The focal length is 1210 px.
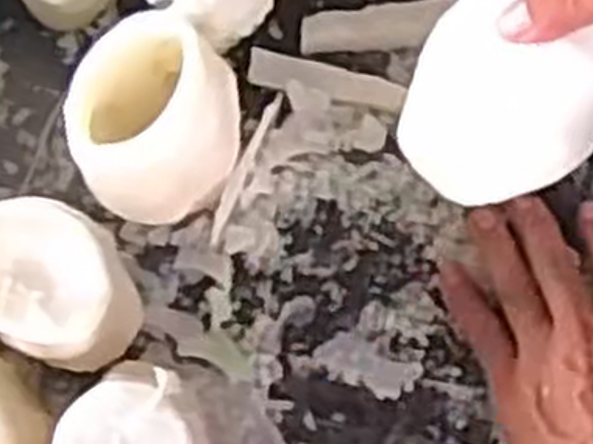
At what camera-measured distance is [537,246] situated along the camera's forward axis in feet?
1.987

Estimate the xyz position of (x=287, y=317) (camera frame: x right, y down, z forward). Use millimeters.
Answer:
(-5, 48, 615)

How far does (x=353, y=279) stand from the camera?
0.620 m

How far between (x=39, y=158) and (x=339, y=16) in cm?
17.2

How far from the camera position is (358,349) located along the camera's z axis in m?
0.613

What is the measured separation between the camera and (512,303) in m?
0.597

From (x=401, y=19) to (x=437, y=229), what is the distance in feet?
0.357

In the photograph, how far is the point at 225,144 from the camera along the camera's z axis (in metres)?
0.581

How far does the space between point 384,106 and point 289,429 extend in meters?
0.171

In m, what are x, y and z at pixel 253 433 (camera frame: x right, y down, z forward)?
(-0.022, 0.105, 0.602)

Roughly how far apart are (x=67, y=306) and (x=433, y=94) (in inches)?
7.40

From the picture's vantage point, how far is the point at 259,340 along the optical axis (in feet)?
2.009

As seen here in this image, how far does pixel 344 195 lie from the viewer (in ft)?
2.054

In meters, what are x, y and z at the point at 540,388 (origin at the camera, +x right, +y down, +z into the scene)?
(0.110, 0.075, 0.562)

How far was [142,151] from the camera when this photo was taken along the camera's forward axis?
0.533 m

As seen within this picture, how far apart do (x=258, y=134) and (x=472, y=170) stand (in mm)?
119

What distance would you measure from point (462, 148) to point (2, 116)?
243 millimetres

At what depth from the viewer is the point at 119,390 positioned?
502 millimetres
